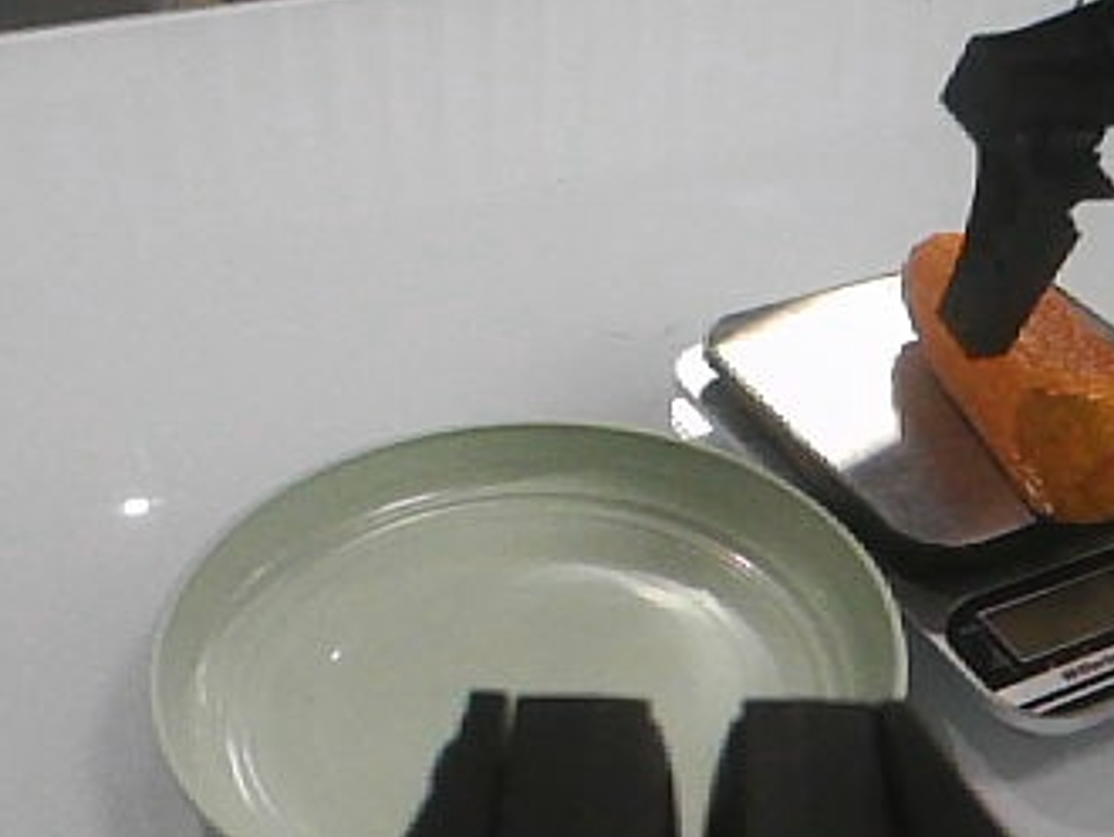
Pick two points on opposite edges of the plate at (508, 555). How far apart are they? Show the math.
Real span ≈ 19.6 cm
Edge pixels: (151, 679), (900, 634)
Apparent span = √((900 − 151)² + (679 − 634)²) = 750 px
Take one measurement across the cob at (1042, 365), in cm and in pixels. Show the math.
Real span ≈ 4.6 cm
Edge pixels: (969, 419), (1095, 327)
Apparent span = √((1095 − 969)² + (419 − 327)²) = 156 px
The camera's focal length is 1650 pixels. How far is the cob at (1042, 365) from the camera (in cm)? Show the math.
Distance = focal length × real span ÷ apparent span = 1650 × 4.6 ÷ 156 = 48.7 cm
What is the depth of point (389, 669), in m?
0.458
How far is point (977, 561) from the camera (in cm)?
47.4
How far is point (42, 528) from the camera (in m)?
0.519
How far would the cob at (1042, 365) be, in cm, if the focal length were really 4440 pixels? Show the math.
Distance = focal length × real span ÷ apparent span = 4440 × 4.6 ÷ 156 = 130.9 cm
